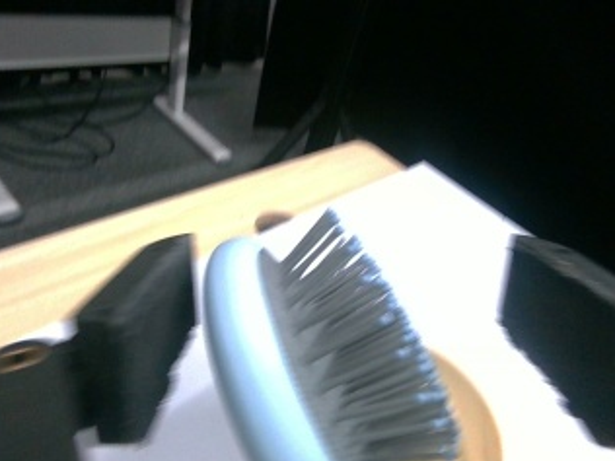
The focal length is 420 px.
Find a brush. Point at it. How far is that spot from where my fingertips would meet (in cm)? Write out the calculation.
Where the fingertips would meet: at (349, 261), depth ≈ 11.4 cm
Brush: at (335, 393), depth ≈ 8.2 cm
Forward = object depth - fingertip depth = 8.2 - 11.4 = -3.2 cm
Right of the fingertips ≈ -0.5 cm
Down from the fingertips ≈ 2.4 cm
Distance = √(forward² + right² + down²) = √((-3.2)² + (-0.5)² + 2.4²) = 4.0 cm
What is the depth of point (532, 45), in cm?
112.6
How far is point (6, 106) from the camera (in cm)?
150.8
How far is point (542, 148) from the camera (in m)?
1.202
